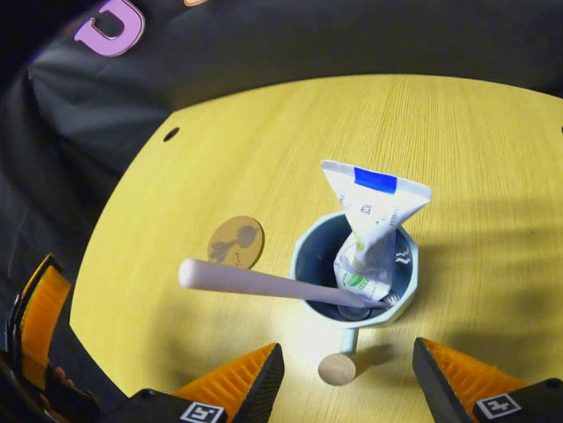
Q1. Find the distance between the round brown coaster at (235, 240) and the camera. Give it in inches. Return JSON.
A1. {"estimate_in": 12}

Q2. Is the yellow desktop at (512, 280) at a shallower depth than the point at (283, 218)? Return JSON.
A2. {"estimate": true}

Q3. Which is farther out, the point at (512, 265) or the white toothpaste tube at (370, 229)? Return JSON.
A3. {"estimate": "point at (512, 265)"}

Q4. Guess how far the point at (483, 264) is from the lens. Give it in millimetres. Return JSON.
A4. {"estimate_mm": 168}

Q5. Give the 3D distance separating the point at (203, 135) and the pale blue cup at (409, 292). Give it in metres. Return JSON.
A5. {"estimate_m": 0.53}

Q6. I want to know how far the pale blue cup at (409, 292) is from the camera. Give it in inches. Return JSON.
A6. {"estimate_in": 4}

